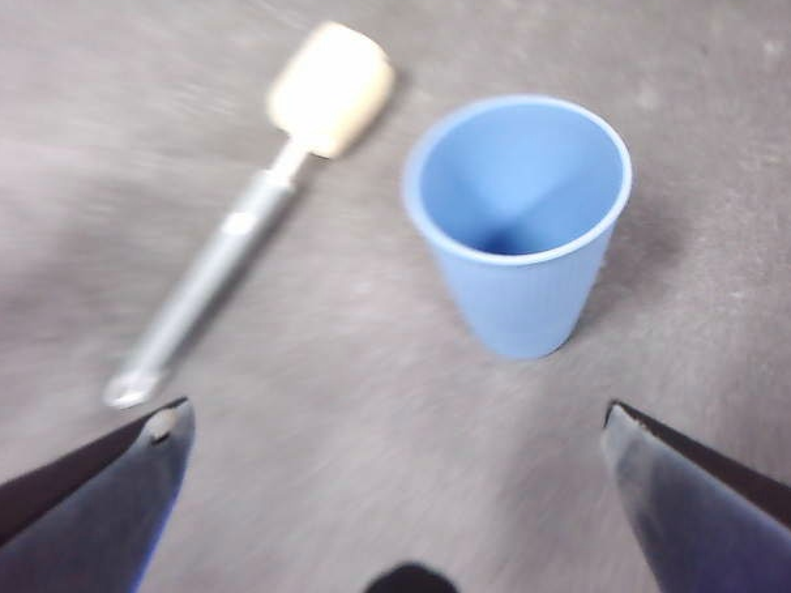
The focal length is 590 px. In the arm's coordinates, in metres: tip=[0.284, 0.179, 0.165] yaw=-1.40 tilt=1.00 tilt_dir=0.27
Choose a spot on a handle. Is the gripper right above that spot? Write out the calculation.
Handle: at (263, 203)
Going straight down, the gripper lands at: (452, 566)
Error right in the picture ≈ -0.107 m
Error up in the picture ≈ 0.209 m
Picture right, in the arm's axes = (cos(yaw), sin(yaw)) = (cos(-1.40), sin(-1.40)) = (0.170, -0.985)
Picture up, in the arm's axes = (-sin(yaw), cos(yaw)) = (0.985, 0.170)
Move = error right × picture right + error up × picture up = -0.107 × (0.170, -0.985) + 0.209 × (0.985, 0.170) = (0.188, 0.141) m
Target = tip + move = (0.284, 0.179) + (0.188, 0.141) = (0.472, 0.320) m
Distance to move = √(0.188² + 0.141²) = 0.235 m
Lined up (within 0.02 m)? 0.235 ≥ 0.02, so no
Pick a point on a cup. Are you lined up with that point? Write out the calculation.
Cup: at (517, 183)
Going straight down, the gripper lands at: (452, 566)
Error right in the picture ≈ 0.044 m
Error up in the picture ≈ 0.150 m
Picture right, in the arm's axes = (cos(yaw), sin(yaw)) = (cos(-1.40), sin(-1.40)) = (0.170, -0.985)
Picture up, in the arm's axes = (-sin(yaw), cos(yaw)) = (0.985, 0.170)
Move = error right × picture right + error up × picture up = 0.044 × (0.170, -0.985) + 0.150 × (0.985, 0.170) = (0.155, -0.018) m
Target = tip + move = (0.284, 0.179) + (0.155, -0.018) = (0.439, 0.161) m
Distance to move = √(0.155² + (-0.018)²) = 0.156 m
Lined up (within 0.02 m)? 0.156 ≥ 0.02, so no
